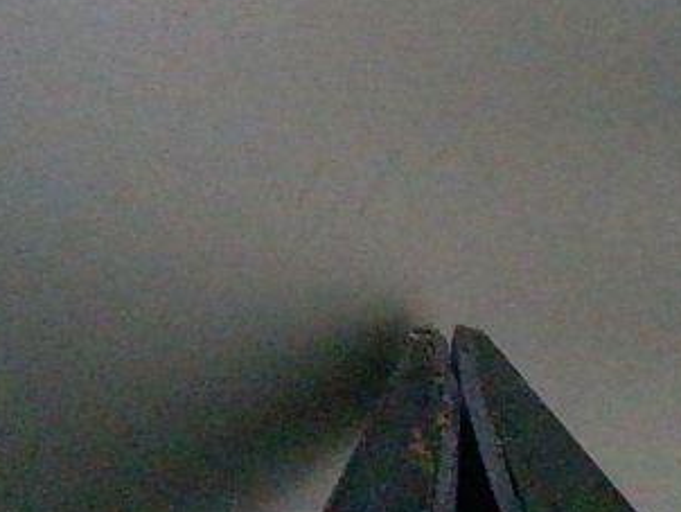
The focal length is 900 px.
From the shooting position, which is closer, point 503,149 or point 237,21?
point 237,21

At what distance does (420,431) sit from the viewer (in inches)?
3.15

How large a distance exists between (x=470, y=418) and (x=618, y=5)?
0.196 ft

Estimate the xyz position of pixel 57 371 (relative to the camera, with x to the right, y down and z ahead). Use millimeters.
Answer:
(-25, 10, 81)

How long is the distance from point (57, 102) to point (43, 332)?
0.79 inches

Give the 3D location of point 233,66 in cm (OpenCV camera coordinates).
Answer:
(-1.0, -1.8, 8.6)

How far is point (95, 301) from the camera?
0.082 m

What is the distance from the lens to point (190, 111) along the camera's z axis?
8.4 centimetres

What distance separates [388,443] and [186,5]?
0.143 ft

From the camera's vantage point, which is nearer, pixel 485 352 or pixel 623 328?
pixel 485 352

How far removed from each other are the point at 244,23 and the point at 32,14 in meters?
0.020

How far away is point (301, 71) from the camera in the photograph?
90 mm

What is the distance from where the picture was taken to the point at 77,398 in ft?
0.271

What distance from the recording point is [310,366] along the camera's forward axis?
0.097 meters

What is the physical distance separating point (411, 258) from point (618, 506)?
0.037 m

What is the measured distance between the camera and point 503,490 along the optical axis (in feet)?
0.255

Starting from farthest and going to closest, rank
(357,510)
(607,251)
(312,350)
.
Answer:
(607,251) > (312,350) > (357,510)

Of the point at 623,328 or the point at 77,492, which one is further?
the point at 623,328

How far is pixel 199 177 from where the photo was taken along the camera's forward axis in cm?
8.6

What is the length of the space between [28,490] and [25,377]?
0.010 metres

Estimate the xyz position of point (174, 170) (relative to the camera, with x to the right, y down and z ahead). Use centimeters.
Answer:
(-1.6, -0.8, 8.4)

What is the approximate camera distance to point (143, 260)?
8.4 centimetres

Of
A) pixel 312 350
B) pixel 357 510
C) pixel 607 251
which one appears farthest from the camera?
pixel 607 251
